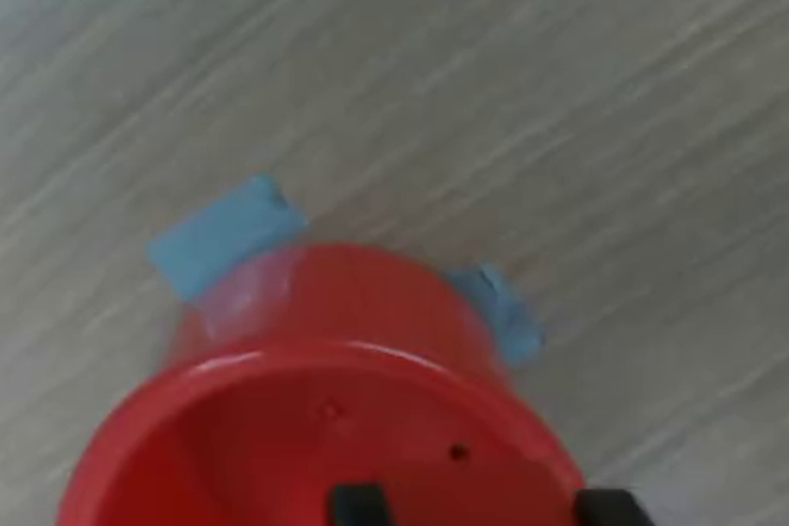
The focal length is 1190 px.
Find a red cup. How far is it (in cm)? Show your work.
Location: (330, 365)
Edges: (100, 429), (546, 429)
Size in pixels = 546 − 100 = 446 px
Real size ≈ 7.4 cm
Distance = focal length × real size ÷ size in pixels = 1190 × 7.4 ÷ 446 = 19.7 cm
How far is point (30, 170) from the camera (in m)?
0.270
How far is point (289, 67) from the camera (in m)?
0.258
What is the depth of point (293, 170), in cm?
26.4
